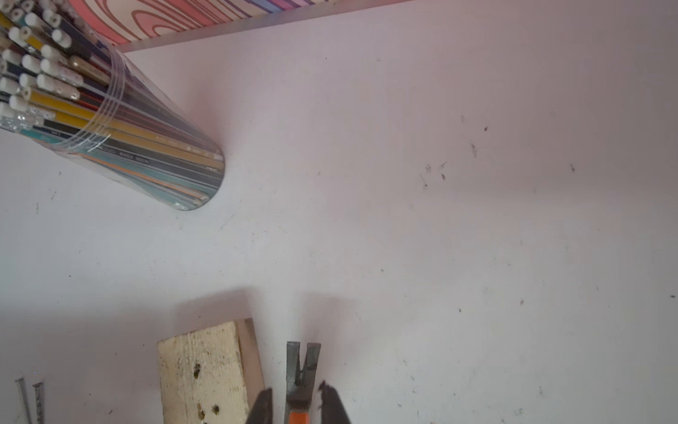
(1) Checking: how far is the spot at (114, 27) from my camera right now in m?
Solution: 0.403 m
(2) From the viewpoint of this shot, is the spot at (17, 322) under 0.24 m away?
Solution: no
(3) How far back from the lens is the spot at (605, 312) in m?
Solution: 0.250 m
